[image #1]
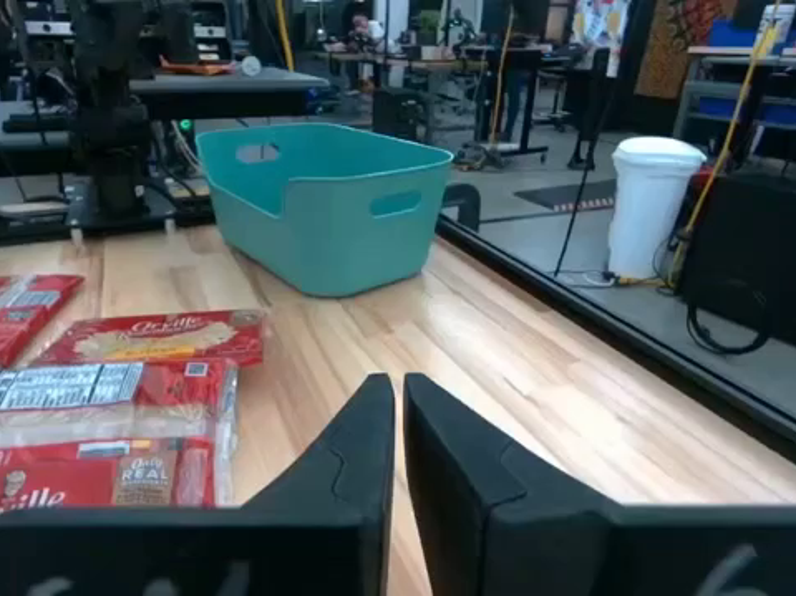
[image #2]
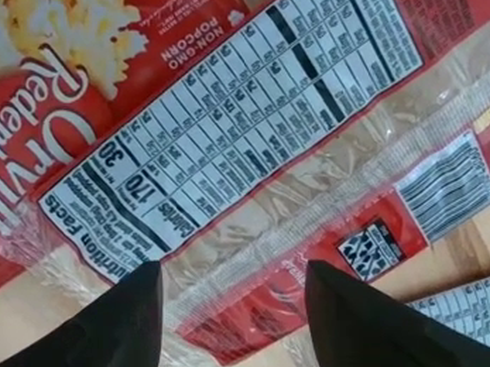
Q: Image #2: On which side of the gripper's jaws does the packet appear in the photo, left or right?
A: right
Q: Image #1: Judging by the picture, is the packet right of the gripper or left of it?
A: left
